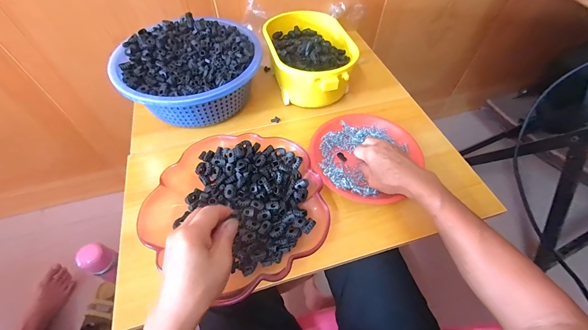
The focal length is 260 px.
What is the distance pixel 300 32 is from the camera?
0.613m

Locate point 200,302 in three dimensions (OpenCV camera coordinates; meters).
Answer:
(-0.084, 0.124, 0.237)

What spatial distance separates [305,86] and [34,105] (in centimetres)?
68.9

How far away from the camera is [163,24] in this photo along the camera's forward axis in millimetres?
553

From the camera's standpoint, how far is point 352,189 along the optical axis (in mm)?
431

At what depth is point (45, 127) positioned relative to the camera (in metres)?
0.723

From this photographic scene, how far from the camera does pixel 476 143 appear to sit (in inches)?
44.66

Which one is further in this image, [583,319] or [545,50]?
[545,50]

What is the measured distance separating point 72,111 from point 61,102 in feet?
0.104

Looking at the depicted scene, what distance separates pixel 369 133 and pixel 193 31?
0.413 meters

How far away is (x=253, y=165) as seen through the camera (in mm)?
420

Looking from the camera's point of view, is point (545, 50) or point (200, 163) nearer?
point (200, 163)

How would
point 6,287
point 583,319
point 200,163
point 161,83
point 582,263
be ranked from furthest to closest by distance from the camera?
point 582,263, point 6,287, point 161,83, point 200,163, point 583,319

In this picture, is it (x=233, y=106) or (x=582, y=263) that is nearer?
(x=233, y=106)

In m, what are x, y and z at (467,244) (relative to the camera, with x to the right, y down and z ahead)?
(0.214, 0.098, 0.326)

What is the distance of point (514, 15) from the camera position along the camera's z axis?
1.003m

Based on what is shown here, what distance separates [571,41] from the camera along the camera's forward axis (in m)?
0.939

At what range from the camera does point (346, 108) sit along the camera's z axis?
1.887ft

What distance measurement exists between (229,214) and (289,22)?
50.0cm

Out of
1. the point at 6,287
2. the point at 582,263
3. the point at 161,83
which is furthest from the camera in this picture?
the point at 582,263

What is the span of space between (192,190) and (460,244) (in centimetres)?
38.4

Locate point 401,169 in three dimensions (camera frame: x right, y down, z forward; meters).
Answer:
(0.150, 0.006, 0.369)

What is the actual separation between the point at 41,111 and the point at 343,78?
30.07 inches
